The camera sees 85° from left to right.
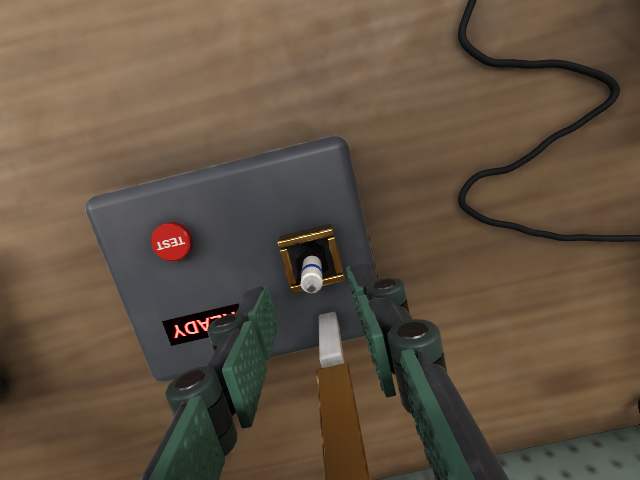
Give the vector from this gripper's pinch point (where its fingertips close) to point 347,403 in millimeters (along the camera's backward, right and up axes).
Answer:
(-19, 19, -52)

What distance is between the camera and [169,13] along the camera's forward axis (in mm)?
276

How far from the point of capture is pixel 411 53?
0.285 metres

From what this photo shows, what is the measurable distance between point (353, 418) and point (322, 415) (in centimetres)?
1.7

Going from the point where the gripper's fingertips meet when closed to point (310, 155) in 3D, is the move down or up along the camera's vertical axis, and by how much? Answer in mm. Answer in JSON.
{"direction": "up", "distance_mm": 94}

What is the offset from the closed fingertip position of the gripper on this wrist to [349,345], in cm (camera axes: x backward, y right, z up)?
(-18.0, 3.3, -6.9)

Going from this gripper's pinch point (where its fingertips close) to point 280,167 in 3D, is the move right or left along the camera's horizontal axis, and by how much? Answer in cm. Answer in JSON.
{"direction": "left", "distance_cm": 2.4}

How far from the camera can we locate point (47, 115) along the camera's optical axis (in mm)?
292

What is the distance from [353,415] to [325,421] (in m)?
0.015

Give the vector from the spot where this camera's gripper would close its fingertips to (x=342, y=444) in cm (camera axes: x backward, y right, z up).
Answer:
(-0.1, 1.5, -6.3)

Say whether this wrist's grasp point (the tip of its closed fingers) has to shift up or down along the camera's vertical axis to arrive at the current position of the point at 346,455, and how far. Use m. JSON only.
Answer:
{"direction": "down", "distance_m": 0.065}

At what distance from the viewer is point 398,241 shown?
1.058 ft

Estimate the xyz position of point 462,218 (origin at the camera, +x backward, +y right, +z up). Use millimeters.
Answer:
(-318, 129, 20)

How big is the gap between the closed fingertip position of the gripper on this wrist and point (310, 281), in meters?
0.038

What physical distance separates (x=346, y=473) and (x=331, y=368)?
5.9 centimetres

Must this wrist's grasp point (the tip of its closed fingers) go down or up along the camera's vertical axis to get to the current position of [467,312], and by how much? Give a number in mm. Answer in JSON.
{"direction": "down", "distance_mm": 35}

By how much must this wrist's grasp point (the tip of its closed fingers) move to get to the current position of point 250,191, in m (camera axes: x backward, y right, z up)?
(-0.084, -0.046, 0.070)

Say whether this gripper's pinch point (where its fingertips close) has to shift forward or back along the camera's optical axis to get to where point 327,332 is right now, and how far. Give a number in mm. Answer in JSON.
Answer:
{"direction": "forward", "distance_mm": 75}

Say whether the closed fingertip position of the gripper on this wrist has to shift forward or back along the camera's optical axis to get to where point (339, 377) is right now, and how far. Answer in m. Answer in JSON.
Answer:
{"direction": "forward", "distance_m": 0.035}

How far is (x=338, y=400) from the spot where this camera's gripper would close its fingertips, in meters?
0.058
